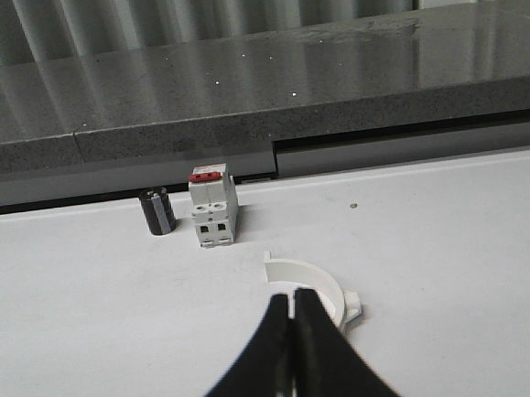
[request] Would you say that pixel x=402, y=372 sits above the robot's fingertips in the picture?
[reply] No.
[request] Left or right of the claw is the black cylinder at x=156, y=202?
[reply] Left.
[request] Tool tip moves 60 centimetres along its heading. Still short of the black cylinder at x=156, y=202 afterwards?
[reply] No.
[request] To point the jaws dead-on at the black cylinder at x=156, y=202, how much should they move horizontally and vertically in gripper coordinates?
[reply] 14.6 centimetres left, 9.4 centimetres down.
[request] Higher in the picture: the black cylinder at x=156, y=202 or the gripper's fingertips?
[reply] The black cylinder at x=156, y=202.
